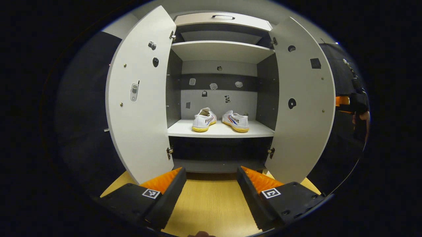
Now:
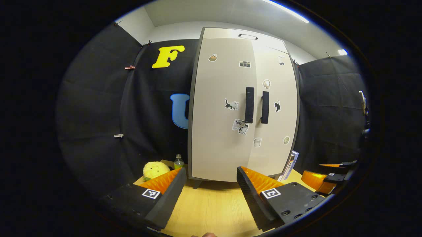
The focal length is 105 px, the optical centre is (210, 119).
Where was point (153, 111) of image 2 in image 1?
hidden
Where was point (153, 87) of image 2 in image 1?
hidden
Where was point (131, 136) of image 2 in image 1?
hidden
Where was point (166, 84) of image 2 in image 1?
hidden
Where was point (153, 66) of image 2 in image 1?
hidden
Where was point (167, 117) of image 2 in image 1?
hidden
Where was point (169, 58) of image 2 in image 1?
hidden
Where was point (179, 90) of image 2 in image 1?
hidden
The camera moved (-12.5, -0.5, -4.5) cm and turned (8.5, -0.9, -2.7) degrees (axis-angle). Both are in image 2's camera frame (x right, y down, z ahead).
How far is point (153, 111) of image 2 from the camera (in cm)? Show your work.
In image 1: hidden, so can't triangulate
Depth ≈ 78.5 cm
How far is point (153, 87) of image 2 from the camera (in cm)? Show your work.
In image 1: hidden, so can't triangulate
Depth ≈ 77.6 cm
